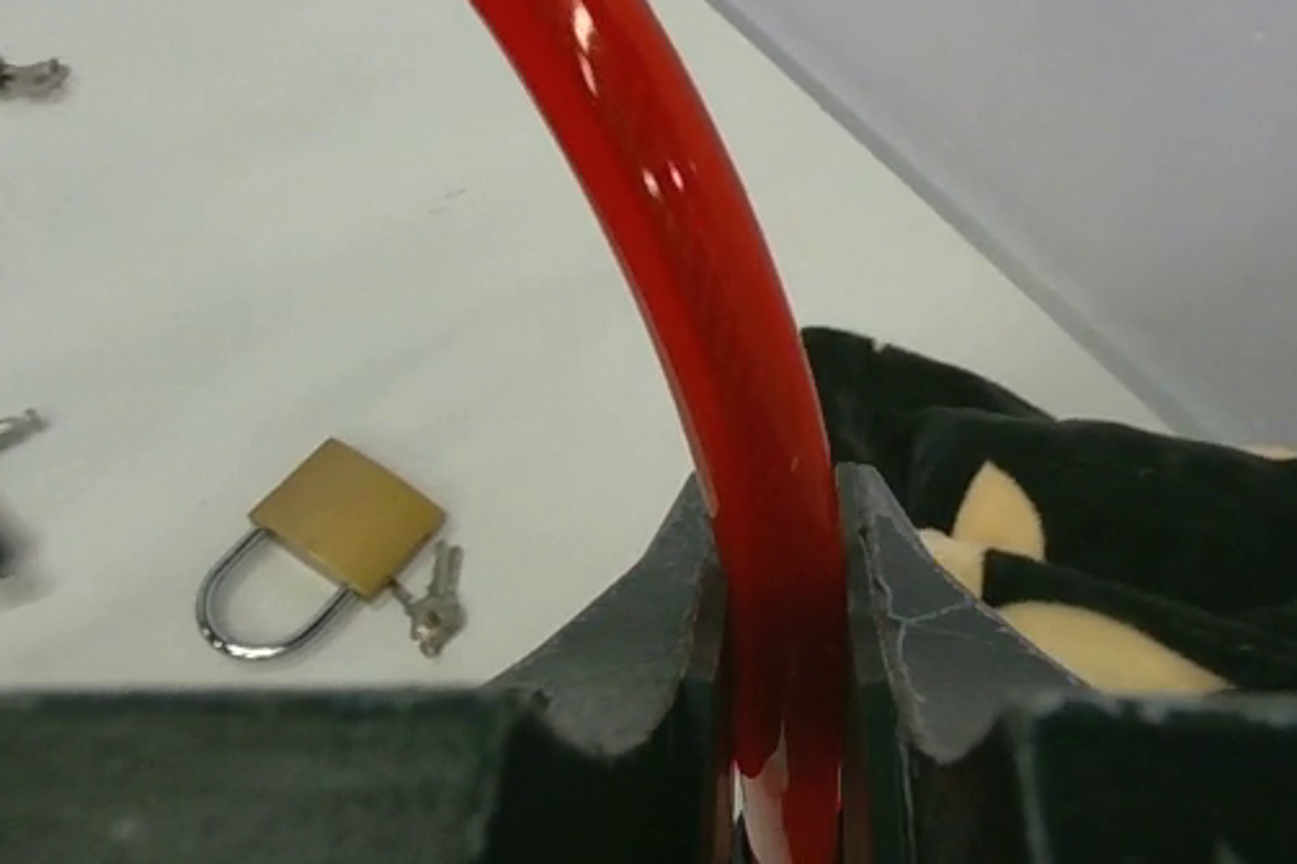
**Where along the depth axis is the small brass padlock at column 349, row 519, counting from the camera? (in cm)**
48.7 centimetres

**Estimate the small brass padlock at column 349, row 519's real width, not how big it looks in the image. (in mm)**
60 millimetres

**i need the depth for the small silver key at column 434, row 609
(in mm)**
480 millimetres

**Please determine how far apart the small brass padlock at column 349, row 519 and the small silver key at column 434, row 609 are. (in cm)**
5.5 centimetres

